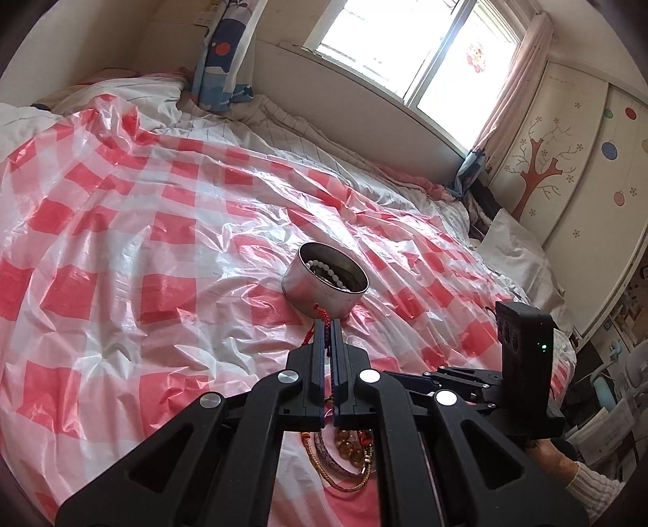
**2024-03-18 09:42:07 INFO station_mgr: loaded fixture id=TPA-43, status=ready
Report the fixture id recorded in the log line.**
The fixture id is TPA-43.

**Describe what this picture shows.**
A black gripper reaches over a bed covered with a red-and-white checked plastic sheet, with a metal cup holding a beaded item and some bracelet-like jewellery on it, beside a window and decorated cupboard doors.

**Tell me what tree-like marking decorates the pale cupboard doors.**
A bare, reddish-brown tree with branches is pictured on them.

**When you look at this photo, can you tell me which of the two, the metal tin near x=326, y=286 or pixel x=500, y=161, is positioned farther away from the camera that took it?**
pixel x=500, y=161

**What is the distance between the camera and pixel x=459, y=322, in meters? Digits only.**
0.365

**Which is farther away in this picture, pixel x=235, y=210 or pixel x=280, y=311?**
pixel x=235, y=210

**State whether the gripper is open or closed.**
Closed or nearly closed

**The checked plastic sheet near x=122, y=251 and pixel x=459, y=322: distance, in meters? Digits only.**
0.481

